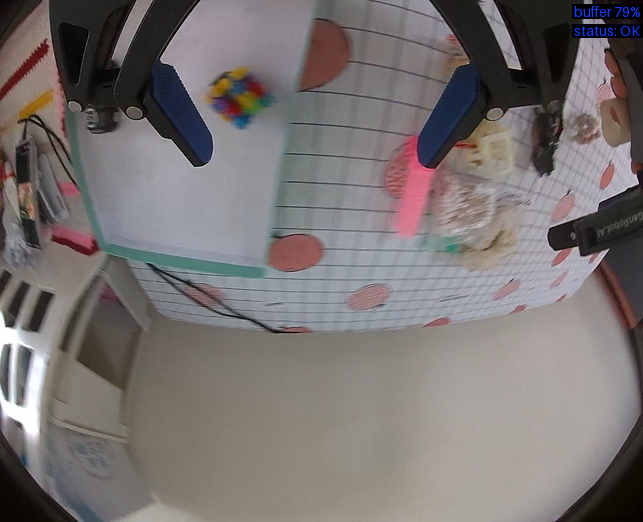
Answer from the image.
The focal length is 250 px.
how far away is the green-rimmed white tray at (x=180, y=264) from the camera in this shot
Its depth is about 25.9 cm.
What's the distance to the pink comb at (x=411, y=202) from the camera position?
22.2 cm or so.
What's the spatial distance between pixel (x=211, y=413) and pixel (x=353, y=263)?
Around 39.1 cm.
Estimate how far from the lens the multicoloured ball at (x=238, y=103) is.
Looks like 14.5 cm.
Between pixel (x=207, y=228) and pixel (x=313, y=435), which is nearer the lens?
Pixel (x=207, y=228), by the look of it.
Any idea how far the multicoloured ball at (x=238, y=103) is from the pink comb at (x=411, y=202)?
About 17.2 cm, straight-line.
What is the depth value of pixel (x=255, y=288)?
Its depth is about 33.8 cm.
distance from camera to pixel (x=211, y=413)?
Approximately 35.3 cm.
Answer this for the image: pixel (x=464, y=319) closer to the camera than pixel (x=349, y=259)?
no
